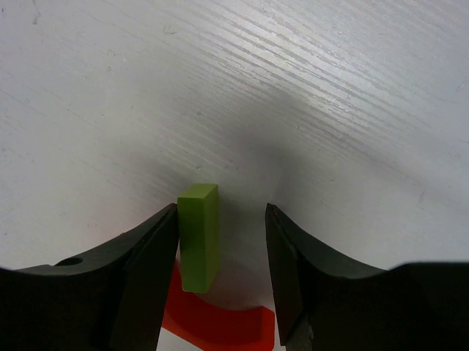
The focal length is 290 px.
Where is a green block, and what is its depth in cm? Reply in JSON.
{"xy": [198, 204], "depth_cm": 13.1}
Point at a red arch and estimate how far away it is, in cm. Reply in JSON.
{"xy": [212, 328], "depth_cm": 15.5}
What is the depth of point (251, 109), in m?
0.138
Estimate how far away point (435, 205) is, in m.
0.138
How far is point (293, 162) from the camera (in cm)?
14.2
